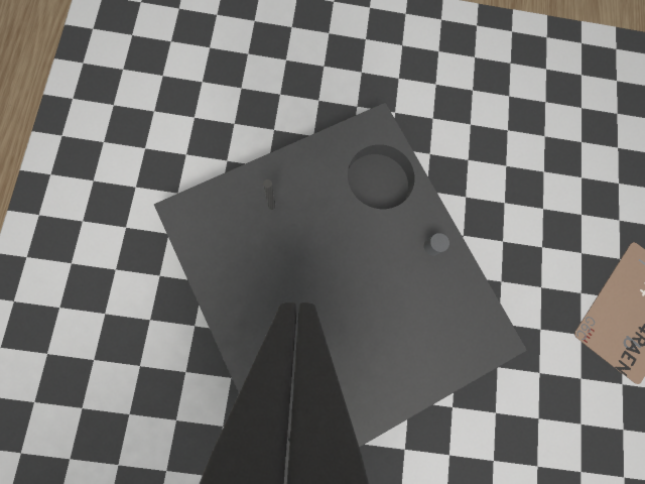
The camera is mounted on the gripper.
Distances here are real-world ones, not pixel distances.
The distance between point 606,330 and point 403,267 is 0.15 m.
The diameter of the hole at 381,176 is 0.05 m.
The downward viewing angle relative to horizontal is 78 deg.
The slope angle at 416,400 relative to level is 0 deg.
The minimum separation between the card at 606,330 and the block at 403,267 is 0.05 m.
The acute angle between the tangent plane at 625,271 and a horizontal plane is 0 deg.
